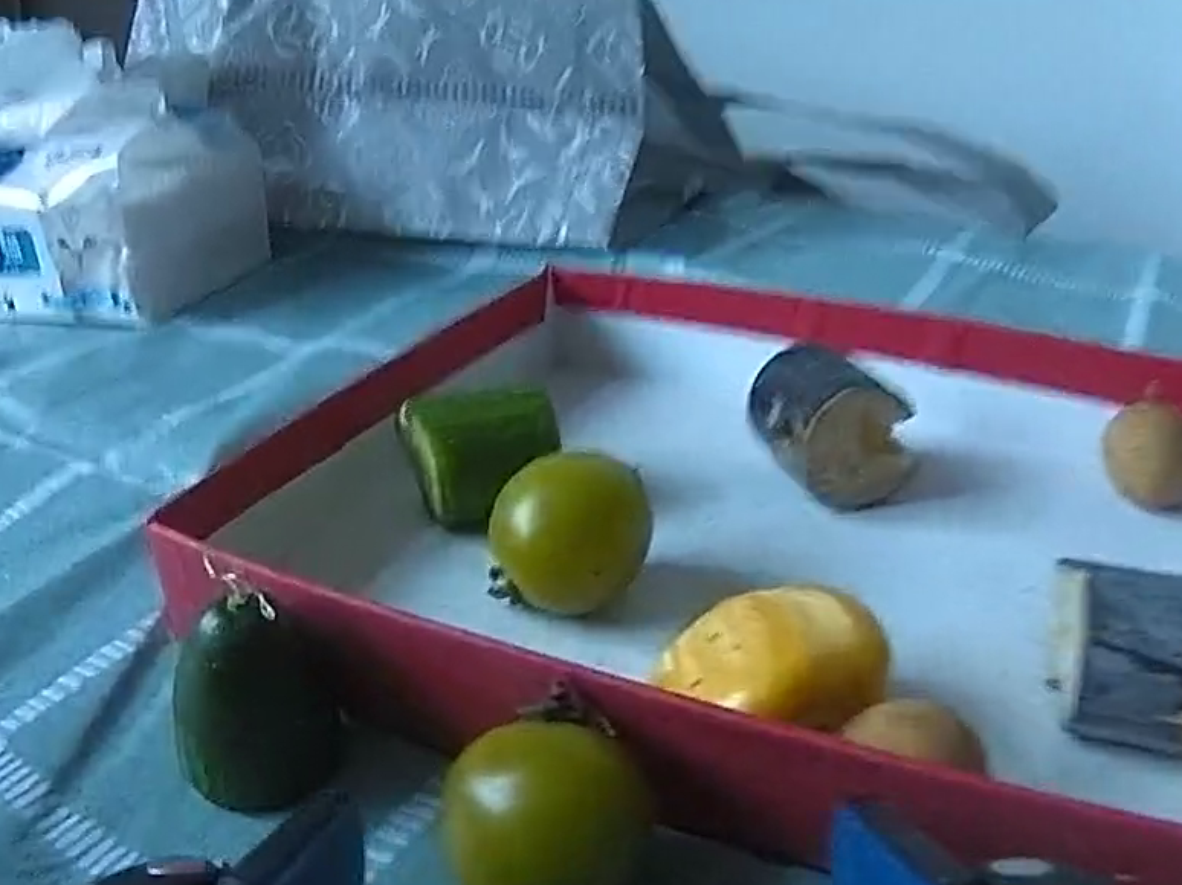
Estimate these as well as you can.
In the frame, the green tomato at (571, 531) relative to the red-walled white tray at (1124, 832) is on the left.
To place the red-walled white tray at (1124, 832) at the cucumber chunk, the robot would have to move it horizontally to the left in the image.
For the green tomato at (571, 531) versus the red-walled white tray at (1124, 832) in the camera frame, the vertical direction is up.
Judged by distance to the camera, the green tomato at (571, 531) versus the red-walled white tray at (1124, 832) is farther.
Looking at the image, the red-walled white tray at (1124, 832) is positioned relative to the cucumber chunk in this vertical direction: down.
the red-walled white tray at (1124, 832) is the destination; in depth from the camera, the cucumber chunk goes closer
